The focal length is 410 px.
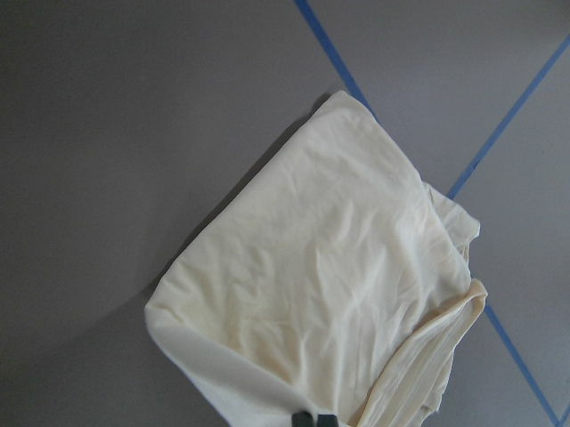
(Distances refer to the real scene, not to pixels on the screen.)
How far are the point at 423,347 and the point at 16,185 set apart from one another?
1.196 ft

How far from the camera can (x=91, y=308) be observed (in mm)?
263

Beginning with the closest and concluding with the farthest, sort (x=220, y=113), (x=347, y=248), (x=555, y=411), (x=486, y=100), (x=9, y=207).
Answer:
(x=9, y=207), (x=220, y=113), (x=347, y=248), (x=486, y=100), (x=555, y=411)

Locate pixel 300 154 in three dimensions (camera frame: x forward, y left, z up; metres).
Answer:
(0.322, -0.012, 0.048)

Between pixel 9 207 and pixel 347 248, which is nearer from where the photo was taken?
pixel 9 207

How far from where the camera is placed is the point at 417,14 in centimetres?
37.8

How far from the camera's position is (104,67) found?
25.7 centimetres

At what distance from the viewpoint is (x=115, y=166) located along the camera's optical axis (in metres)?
0.265

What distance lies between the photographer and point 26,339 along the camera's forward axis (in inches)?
9.72

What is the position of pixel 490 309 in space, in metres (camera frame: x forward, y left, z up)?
(0.463, -0.229, -0.104)

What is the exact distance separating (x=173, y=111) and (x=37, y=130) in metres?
0.082

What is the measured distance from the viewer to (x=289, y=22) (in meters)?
0.317

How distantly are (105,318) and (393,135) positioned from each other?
0.898ft

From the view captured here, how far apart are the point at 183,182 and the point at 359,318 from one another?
18.6 centimetres

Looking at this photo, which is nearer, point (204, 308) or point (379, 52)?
point (204, 308)

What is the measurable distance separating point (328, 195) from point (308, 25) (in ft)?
0.441

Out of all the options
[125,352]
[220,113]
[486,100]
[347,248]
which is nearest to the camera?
[125,352]

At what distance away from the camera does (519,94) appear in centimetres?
46.2

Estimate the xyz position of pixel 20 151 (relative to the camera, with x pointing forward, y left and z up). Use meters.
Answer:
(0.240, 0.154, 0.037)

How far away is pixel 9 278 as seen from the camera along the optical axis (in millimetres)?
241

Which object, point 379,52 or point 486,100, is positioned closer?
point 379,52

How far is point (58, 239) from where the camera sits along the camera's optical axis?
0.252m

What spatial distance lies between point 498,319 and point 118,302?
1.344 ft
